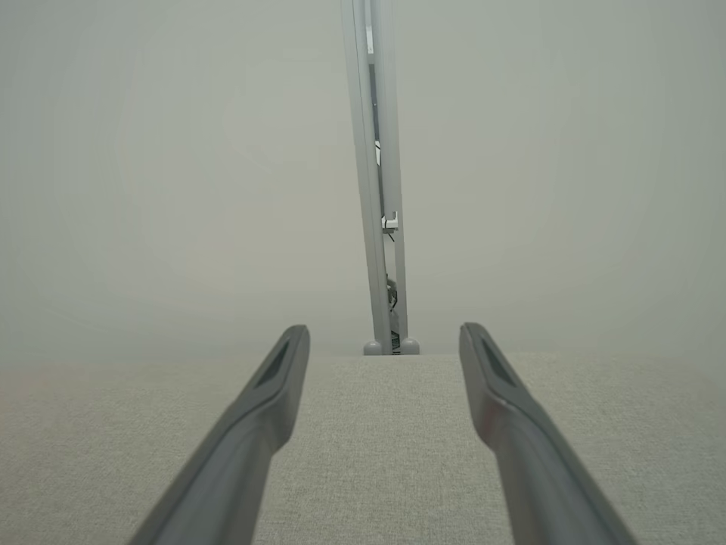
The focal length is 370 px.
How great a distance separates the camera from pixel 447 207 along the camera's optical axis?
0.663m

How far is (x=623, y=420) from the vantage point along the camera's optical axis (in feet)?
0.996

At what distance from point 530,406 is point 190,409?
1.253 ft

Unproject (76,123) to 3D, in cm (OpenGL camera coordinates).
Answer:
(-50.5, 26.1, -68.7)

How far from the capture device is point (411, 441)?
0.971 feet

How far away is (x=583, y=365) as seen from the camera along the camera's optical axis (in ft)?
1.314

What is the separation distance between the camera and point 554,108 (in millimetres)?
593

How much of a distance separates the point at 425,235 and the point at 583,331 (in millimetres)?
359

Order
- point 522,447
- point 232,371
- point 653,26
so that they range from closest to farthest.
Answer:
point 522,447 < point 232,371 < point 653,26

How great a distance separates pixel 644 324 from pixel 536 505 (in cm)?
79.2

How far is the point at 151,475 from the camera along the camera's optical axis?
28.6cm

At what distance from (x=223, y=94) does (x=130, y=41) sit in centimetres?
16.8

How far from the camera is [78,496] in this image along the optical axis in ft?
0.894

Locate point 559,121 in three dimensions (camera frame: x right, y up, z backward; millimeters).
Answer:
(312, 240, -597)

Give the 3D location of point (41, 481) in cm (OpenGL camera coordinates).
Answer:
(-26.1, -16.8, -29.1)

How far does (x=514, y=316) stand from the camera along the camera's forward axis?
2.302 ft

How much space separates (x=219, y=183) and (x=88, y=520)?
21.87 inches

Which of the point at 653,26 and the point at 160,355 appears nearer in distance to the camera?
the point at 653,26

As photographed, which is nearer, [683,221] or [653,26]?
[653,26]

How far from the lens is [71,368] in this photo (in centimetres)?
51.7

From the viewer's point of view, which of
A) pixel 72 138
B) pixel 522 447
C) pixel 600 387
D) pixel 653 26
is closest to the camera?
pixel 522 447

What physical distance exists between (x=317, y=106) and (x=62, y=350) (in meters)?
0.770
